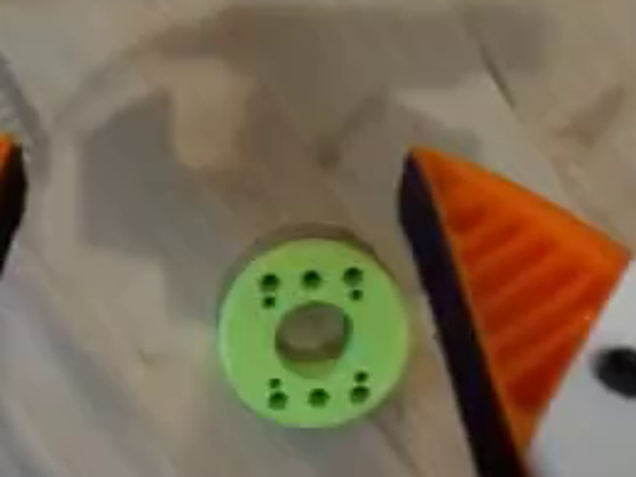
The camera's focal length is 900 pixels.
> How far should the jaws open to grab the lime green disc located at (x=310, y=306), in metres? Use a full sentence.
In reality, the lime green disc located at (x=310, y=306) is 0.086 metres wide.
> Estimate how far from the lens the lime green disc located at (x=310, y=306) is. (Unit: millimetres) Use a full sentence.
In this image, the depth of the lime green disc located at (x=310, y=306) is roughly 427 millimetres.
